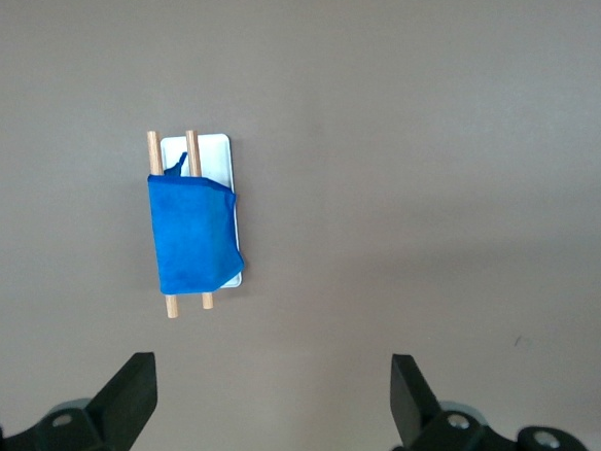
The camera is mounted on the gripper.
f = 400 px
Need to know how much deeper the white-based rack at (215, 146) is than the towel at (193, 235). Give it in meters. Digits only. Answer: 0.091
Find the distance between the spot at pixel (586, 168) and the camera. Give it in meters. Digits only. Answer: 0.613
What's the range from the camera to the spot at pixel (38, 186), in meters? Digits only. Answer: 0.631
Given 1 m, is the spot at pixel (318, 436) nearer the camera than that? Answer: Yes.
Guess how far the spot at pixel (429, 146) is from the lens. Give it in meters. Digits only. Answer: 0.614
